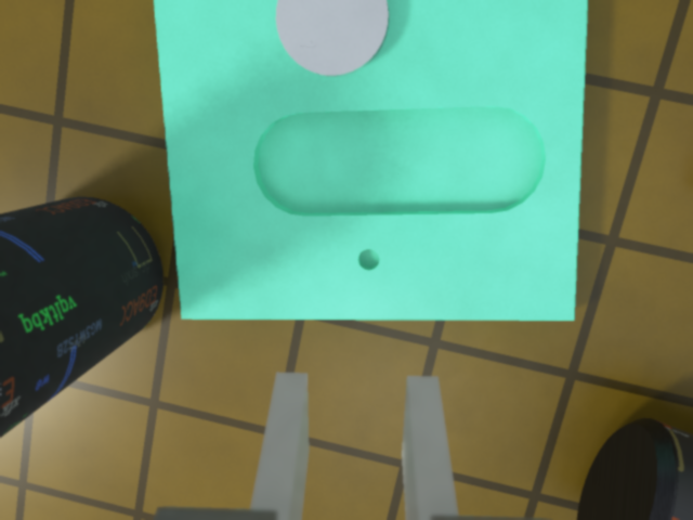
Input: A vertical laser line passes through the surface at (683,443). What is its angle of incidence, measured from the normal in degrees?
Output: 79°
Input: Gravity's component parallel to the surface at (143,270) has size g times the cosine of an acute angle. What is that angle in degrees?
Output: 0°
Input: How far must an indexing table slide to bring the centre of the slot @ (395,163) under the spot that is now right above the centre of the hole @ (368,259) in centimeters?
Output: 3.9 centimeters
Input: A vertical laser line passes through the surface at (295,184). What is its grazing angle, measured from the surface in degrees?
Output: 90°
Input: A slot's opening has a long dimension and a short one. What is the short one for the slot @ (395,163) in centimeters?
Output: 4.0 centimeters
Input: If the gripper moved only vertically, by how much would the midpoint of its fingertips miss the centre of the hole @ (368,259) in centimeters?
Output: 0.9 centimeters
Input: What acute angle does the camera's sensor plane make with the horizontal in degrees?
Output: 14°
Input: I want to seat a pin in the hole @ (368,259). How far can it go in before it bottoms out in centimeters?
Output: 0.5 centimeters
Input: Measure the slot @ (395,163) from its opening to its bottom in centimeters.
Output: 0.8 centimeters
